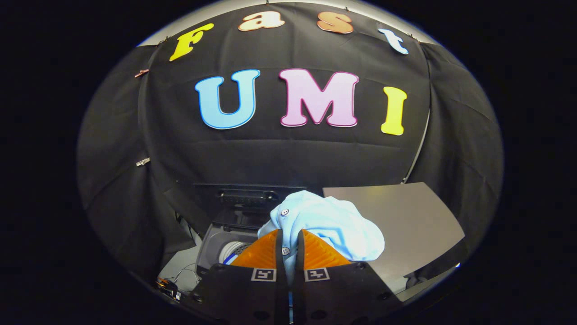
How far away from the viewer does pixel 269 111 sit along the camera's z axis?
60.1 cm

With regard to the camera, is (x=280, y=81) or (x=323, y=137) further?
(x=323, y=137)

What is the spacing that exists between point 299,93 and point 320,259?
0.657 meters

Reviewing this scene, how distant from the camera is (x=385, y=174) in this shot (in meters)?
0.790

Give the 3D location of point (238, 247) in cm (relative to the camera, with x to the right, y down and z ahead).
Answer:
(-22.2, 37.4, 50.2)

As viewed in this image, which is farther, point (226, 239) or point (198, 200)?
point (198, 200)

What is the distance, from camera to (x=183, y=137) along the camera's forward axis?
62.2 cm

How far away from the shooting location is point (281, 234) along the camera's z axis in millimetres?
121

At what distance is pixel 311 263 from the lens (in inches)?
3.04

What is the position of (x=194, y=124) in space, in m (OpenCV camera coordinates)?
(-0.494, -0.256, 0.593)

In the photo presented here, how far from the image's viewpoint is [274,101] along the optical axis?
22.80 inches

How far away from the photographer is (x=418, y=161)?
0.737 m

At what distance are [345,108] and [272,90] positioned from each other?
34.0 centimetres

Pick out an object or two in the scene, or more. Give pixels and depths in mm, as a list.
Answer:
- pale blue shirt [331, 223]: 133 mm
- open washing machine [226, 245]: 482 mm

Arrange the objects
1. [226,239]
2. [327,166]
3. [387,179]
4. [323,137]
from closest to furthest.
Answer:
1. [226,239]
2. [323,137]
3. [327,166]
4. [387,179]

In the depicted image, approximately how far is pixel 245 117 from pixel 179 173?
60.3cm

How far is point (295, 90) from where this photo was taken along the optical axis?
0.555m

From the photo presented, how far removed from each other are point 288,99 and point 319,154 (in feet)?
1.081
